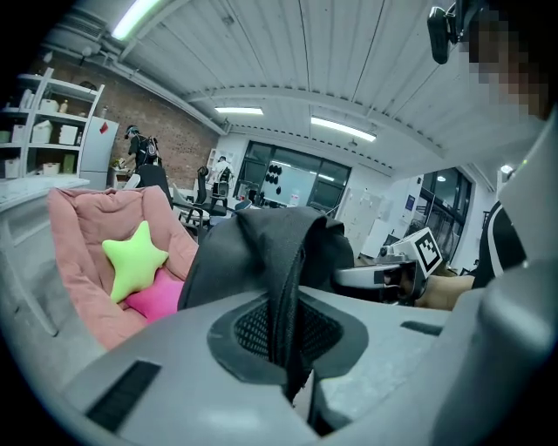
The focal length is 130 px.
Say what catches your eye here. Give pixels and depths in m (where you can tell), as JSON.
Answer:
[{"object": "seat", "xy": [78, 252]}, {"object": "black strap", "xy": [284, 305], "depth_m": 0.092}, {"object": "backpack", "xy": [261, 258]}]

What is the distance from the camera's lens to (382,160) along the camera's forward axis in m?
3.160

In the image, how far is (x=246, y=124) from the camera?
12.374 feet

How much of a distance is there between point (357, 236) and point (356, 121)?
294.1cm

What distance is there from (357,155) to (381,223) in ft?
7.366

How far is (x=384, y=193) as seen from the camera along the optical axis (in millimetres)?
3508

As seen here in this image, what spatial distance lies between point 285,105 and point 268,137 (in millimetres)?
1668

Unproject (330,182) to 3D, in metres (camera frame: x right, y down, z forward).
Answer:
(1.643, -1.354, 4.087)

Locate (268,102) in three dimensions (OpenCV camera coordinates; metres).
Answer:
(-0.276, -2.783, 2.381)

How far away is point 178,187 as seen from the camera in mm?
3548

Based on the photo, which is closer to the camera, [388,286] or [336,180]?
[388,286]

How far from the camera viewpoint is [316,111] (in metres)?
2.260

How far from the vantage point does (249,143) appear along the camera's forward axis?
4380mm

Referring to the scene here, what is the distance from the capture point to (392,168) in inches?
129.04

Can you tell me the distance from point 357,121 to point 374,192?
2.336m

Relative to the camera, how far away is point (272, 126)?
3.587 meters

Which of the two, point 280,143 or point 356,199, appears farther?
point 280,143

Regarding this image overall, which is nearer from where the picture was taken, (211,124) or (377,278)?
(377,278)
